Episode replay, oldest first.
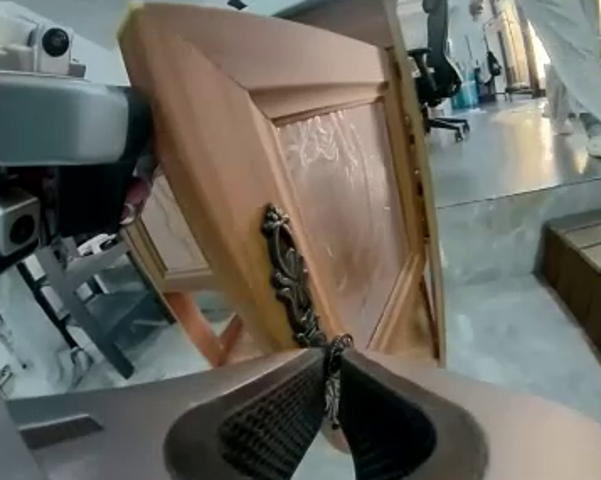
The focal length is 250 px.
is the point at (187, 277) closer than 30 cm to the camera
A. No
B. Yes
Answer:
A
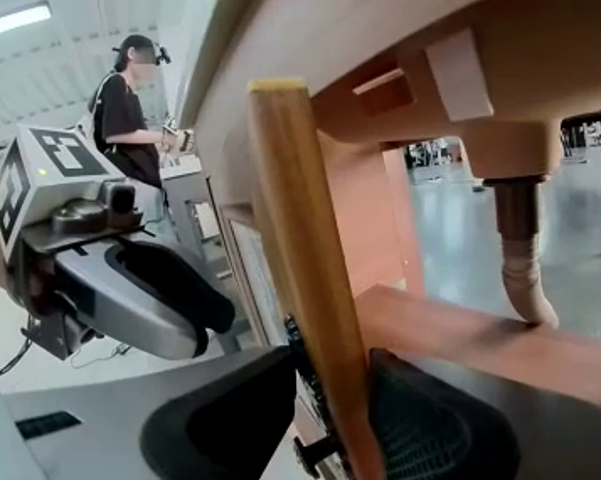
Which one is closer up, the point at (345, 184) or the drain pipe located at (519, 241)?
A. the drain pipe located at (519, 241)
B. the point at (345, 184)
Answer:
A
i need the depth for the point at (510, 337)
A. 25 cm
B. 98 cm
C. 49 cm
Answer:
A
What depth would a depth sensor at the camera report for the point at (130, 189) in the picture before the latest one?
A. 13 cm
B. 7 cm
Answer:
A
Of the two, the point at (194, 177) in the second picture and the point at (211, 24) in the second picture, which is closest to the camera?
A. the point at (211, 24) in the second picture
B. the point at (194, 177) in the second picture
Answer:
A
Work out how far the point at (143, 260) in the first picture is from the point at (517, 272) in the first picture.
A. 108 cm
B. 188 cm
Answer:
A
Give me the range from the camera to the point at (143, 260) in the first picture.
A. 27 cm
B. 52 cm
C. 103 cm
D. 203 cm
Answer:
B
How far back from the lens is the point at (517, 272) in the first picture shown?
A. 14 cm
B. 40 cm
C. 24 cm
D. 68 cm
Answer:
D
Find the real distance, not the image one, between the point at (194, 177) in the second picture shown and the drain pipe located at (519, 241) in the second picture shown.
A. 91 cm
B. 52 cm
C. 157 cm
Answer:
A
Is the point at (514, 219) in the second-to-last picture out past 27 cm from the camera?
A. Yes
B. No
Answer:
A
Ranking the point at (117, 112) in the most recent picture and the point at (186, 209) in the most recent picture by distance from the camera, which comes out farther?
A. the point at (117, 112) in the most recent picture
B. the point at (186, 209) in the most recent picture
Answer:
A
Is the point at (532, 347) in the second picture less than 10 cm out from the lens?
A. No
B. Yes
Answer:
A
